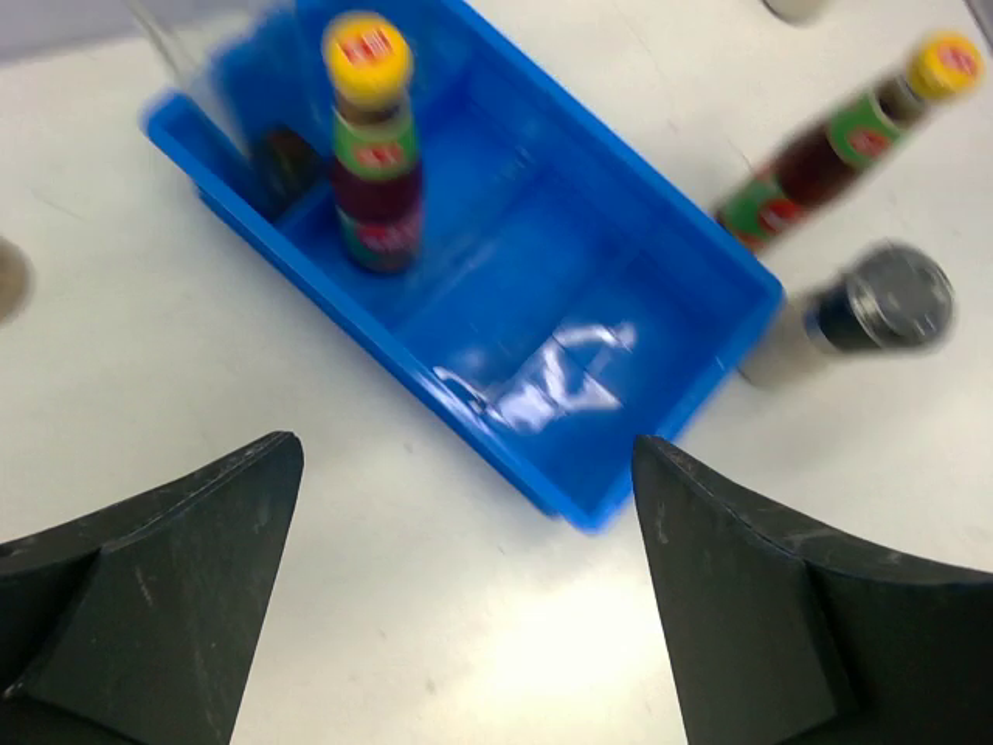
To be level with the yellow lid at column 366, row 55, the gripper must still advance 18.3 cm.
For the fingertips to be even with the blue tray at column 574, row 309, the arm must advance 23.1 cm.
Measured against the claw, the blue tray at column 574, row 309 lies right.
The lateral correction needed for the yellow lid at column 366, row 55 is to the left.
